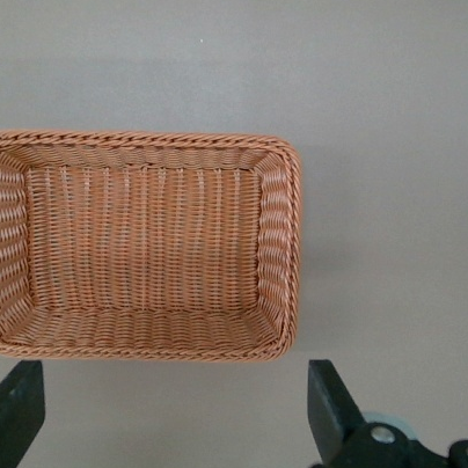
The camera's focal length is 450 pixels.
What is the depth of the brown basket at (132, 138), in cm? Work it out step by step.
Actual size ≈ 23.8 cm
Opposite edges: (134, 358), (137, 132)
Size in pixels = √((137 − 134)² + (358 − 132)²) = 226 px
Depth = focal length × actual size / size in pixels = 450 × 23.8 / 226 = 47.4 cm
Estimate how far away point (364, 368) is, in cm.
54.9
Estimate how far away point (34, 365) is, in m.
0.14
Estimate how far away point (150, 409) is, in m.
0.55
